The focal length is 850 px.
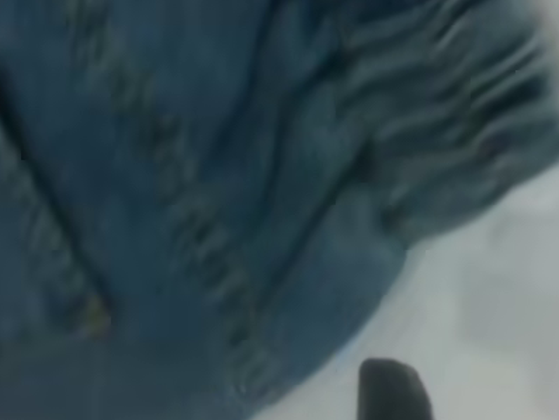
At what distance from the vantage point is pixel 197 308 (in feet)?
0.769

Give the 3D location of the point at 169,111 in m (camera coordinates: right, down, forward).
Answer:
(-0.029, -0.026, 0.224)

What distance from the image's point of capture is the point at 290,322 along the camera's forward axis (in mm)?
227

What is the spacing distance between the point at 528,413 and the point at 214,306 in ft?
0.276

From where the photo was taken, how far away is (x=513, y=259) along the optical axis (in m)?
0.212

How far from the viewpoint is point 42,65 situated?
0.768ft

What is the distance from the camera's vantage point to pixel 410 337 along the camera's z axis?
0.224 m

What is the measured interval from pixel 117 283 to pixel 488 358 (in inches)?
4.02

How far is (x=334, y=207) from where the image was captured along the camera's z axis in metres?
0.217

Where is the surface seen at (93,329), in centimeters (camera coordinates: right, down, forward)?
(-5.4, 3.5, 24.8)

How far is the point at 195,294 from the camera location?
0.233 metres

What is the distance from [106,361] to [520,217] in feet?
0.404

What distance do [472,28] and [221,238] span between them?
0.082m

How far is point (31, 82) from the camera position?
0.775 ft

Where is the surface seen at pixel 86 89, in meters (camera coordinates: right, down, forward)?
(-0.053, -0.033, 0.231)

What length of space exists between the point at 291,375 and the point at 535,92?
9.7cm

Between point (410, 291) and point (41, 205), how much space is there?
0.107 metres

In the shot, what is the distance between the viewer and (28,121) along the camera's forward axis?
239mm
